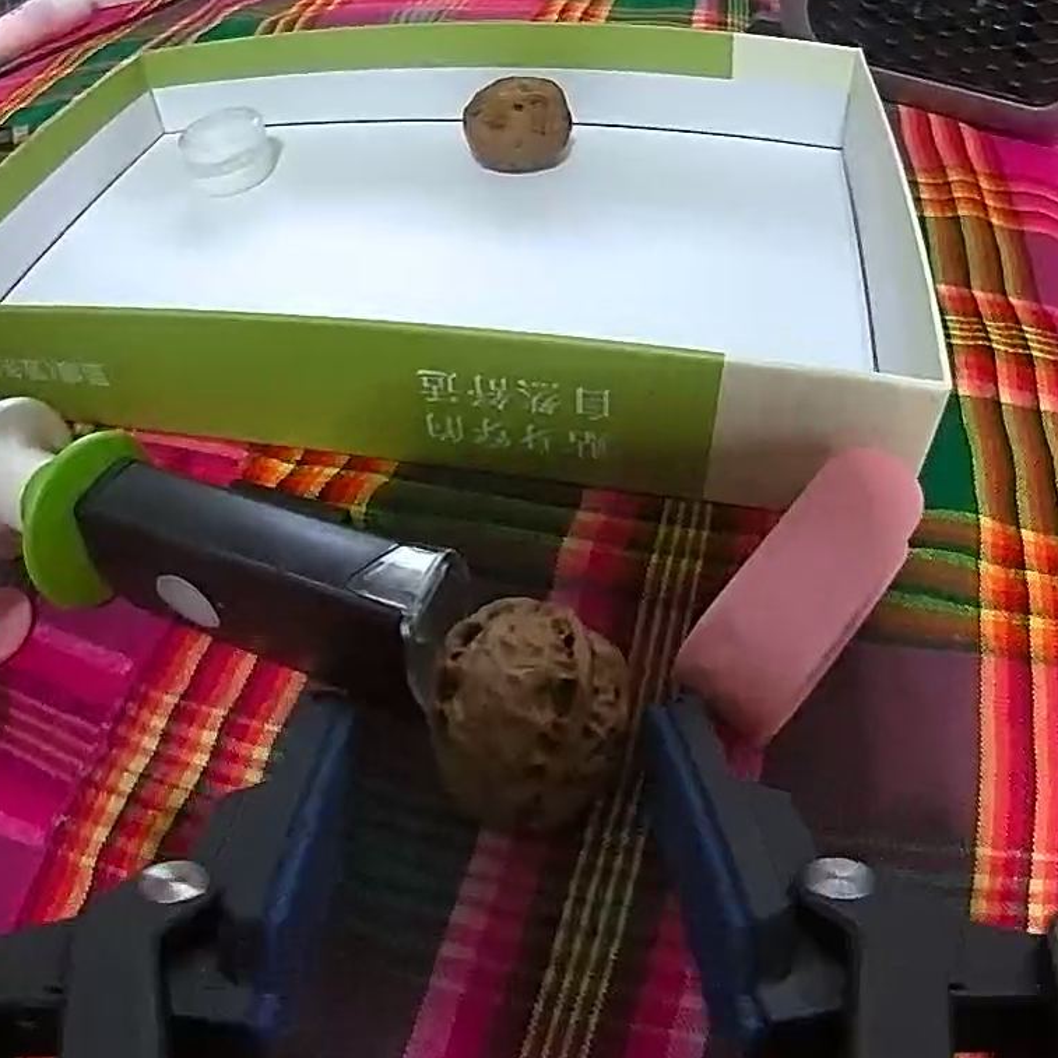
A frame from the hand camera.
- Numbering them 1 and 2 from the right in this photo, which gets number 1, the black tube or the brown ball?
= the brown ball
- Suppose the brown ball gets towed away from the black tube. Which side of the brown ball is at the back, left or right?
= left
